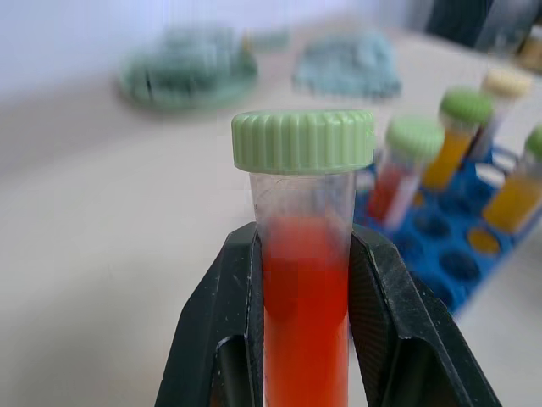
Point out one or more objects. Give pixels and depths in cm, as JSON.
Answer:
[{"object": "red tube", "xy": [305, 281], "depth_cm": 8.1}]

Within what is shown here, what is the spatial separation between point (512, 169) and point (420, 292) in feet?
0.710

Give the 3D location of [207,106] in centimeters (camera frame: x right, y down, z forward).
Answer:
(-8.3, -12.6, 43.2)

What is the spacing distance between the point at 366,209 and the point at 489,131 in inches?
5.85

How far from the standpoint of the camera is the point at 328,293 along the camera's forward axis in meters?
0.083

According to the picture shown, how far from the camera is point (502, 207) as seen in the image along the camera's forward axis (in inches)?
9.53

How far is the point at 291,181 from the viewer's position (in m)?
0.073

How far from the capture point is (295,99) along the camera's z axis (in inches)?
18.72

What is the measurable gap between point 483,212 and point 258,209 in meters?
0.241

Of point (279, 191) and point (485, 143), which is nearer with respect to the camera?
point (279, 191)

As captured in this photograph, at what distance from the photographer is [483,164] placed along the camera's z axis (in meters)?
0.310

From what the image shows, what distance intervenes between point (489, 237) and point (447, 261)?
1.69 inches

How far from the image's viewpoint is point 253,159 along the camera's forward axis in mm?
72

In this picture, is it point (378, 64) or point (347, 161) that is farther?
point (378, 64)

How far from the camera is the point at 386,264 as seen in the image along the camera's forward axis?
0.072 m

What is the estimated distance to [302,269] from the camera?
80mm

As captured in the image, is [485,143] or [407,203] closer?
[407,203]

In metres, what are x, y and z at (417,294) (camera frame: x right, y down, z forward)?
(0.028, 0.018, 0.065)
